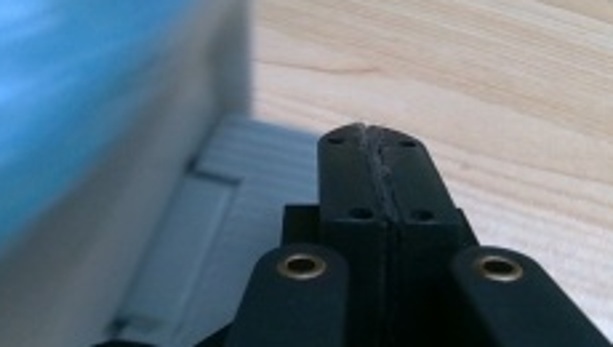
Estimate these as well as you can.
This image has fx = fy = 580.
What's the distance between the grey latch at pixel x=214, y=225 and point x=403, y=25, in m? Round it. 0.12 m
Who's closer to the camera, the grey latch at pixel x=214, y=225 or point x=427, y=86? the grey latch at pixel x=214, y=225
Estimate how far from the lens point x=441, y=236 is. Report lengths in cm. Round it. 8 cm
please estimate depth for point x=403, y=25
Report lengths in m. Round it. 0.20 m
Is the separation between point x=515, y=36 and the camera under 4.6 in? no
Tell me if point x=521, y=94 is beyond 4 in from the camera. yes
